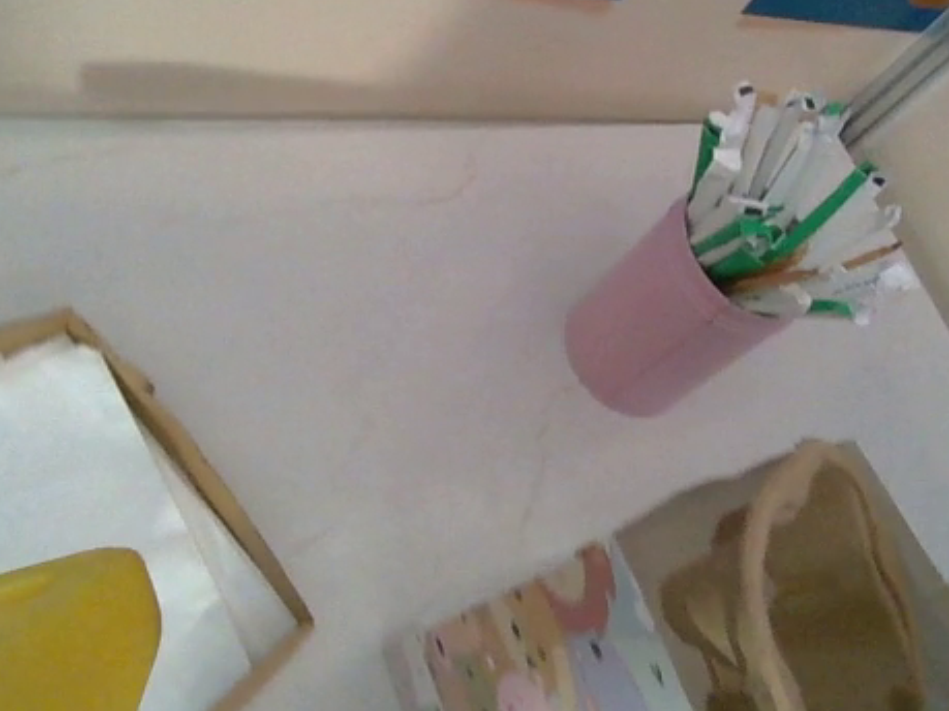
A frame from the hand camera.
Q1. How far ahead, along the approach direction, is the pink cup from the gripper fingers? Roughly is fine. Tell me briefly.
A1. Around 380 mm to go.

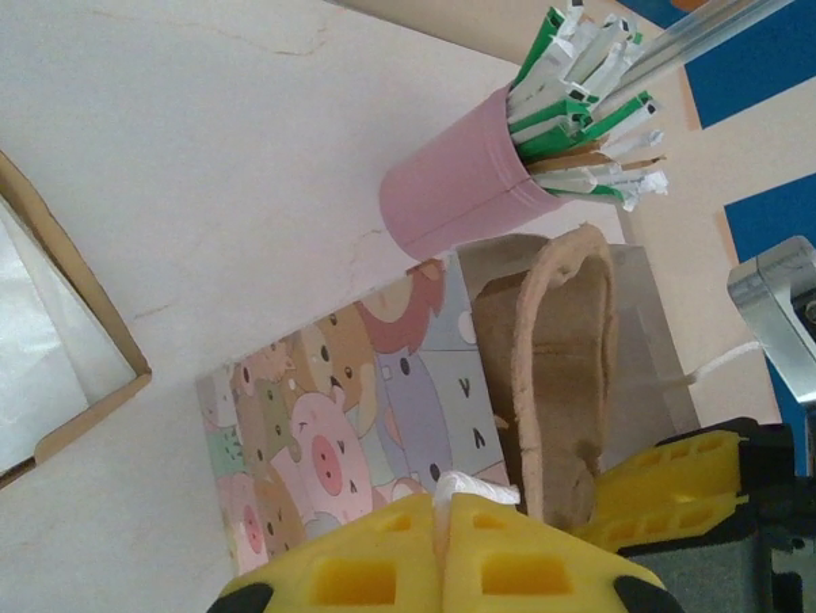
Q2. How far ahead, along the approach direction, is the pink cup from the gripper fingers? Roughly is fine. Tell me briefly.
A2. Around 352 mm to go.

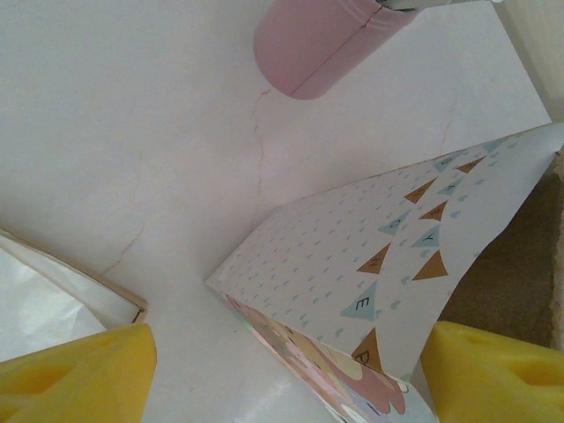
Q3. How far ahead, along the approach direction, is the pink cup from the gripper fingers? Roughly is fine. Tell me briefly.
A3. Around 263 mm to go.

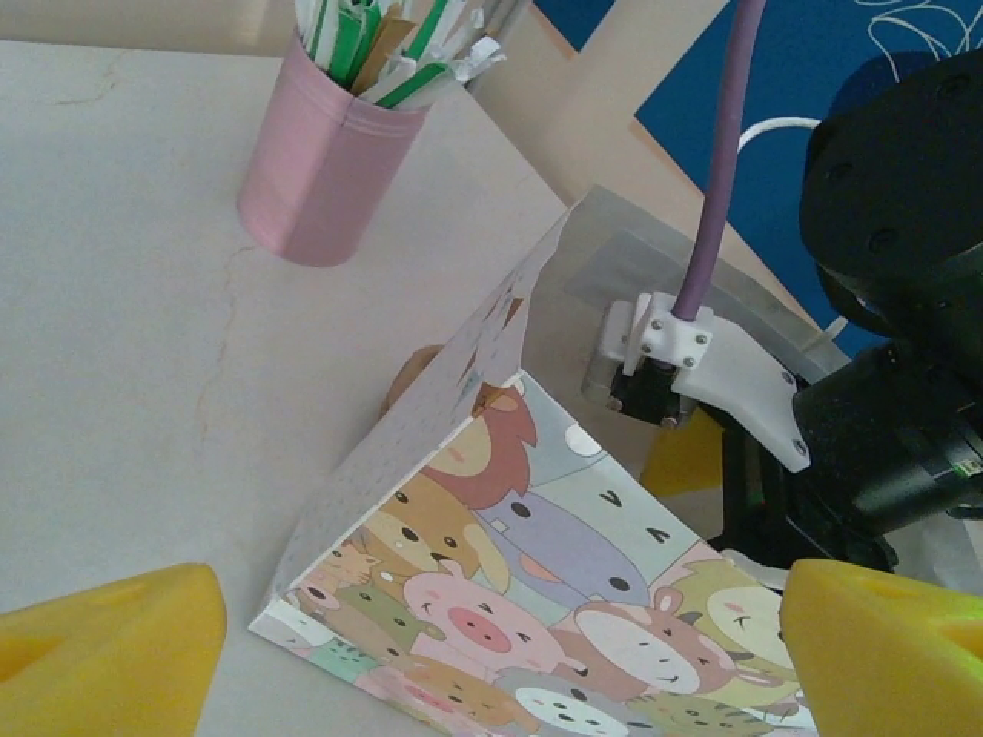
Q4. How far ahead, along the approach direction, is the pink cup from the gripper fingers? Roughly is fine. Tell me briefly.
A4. Around 364 mm to go.

